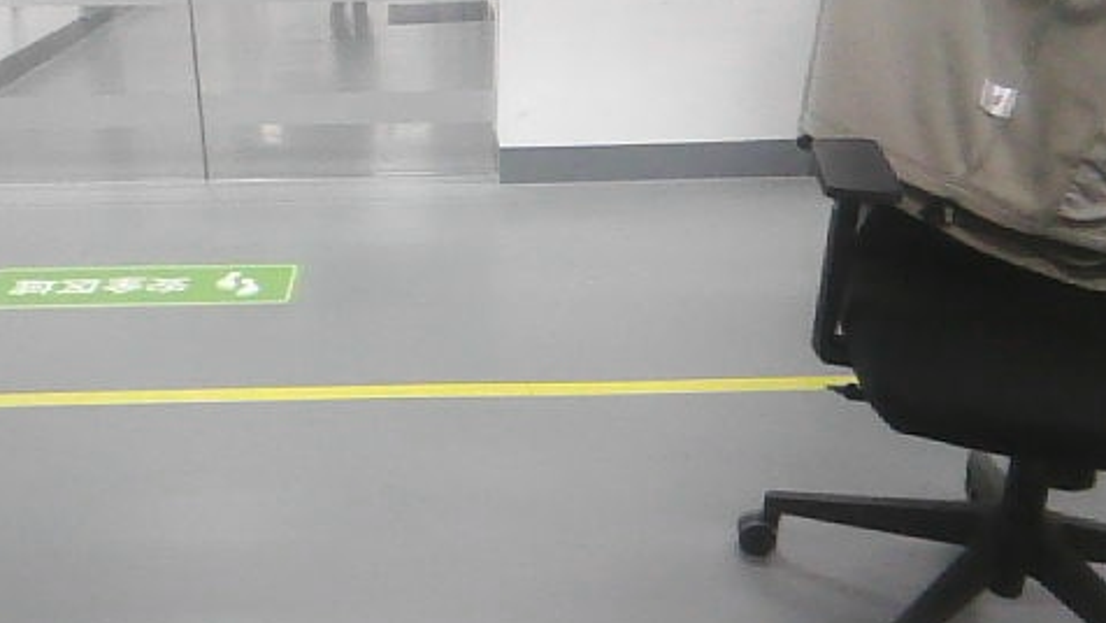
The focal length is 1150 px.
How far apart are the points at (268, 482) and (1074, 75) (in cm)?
126.5
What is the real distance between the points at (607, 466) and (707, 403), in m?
0.299
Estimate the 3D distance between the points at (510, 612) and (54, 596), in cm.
65.8
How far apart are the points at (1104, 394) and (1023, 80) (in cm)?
47.8
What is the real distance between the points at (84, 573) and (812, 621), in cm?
102.9
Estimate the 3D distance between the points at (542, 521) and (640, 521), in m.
0.149
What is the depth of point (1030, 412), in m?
1.131
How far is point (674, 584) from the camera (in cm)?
163.3
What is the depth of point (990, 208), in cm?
142.5
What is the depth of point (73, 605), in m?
1.638
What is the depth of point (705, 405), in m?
2.107
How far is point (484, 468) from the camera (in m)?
1.985
